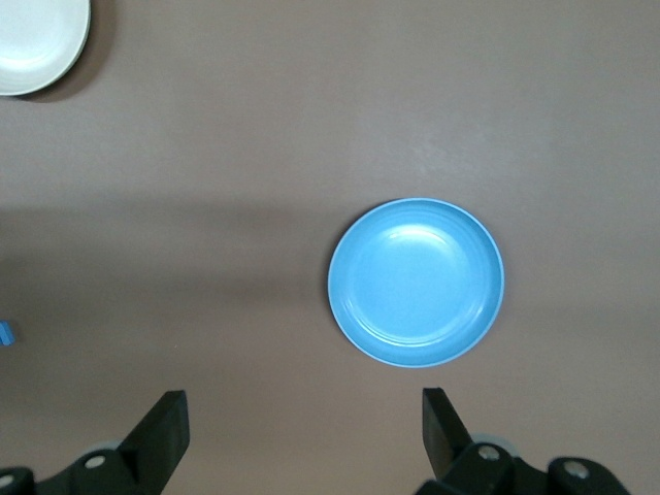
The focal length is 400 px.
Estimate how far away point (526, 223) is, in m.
0.459
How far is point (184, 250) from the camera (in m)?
0.477
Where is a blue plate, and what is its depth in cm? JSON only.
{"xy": [416, 277], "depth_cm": 46.7}
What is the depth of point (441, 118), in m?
0.445
